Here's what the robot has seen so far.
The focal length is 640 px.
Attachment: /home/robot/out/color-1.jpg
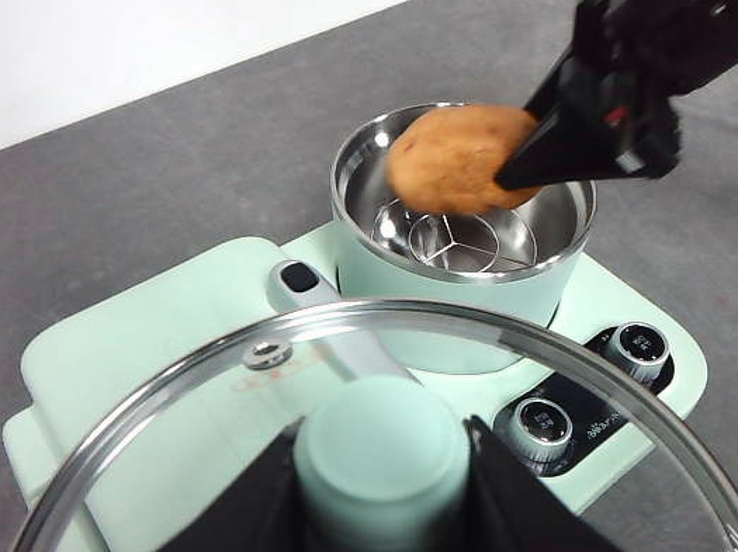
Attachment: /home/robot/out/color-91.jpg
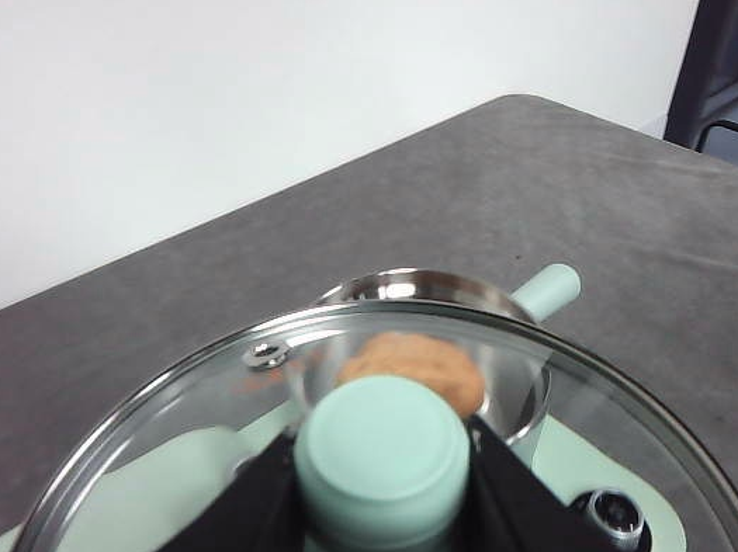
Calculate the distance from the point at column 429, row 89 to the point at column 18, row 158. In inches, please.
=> 21.2 inches
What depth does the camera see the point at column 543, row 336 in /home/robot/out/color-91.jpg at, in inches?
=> 7.1 inches
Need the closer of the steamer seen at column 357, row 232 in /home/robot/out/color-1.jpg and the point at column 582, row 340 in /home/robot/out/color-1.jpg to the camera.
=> the steamer seen at column 357, row 232 in /home/robot/out/color-1.jpg
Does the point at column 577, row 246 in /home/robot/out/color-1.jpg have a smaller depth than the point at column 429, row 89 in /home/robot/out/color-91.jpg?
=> yes
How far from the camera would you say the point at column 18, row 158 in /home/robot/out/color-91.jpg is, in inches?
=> 22.7 inches
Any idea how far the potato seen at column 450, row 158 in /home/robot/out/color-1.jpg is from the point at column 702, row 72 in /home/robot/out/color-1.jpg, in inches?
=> 5.1 inches
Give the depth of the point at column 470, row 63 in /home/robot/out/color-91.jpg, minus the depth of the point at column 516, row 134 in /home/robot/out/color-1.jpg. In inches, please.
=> 23.1 inches
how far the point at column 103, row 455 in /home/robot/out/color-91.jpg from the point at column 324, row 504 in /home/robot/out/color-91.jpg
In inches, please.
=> 3.3 inches
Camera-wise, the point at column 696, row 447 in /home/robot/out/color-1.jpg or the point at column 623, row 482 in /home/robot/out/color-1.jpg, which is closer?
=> the point at column 696, row 447 in /home/robot/out/color-1.jpg
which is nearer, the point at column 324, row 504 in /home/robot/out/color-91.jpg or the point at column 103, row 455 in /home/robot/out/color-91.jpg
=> the point at column 324, row 504 in /home/robot/out/color-91.jpg
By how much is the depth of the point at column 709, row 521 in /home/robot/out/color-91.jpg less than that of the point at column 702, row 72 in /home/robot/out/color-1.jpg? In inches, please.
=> 6.5 inches
